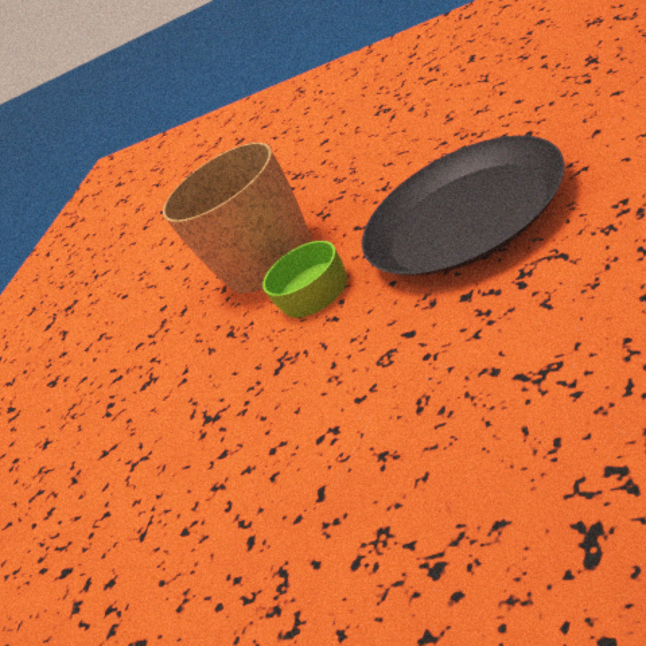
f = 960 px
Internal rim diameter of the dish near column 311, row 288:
2 in
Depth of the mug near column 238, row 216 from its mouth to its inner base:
3 in
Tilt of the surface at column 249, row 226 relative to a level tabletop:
85°
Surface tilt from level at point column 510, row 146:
44°
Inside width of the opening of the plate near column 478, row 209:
6 in
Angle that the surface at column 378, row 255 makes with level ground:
40°
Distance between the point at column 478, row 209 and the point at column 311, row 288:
5 in
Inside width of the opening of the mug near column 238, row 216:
4 in
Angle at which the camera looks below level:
30°
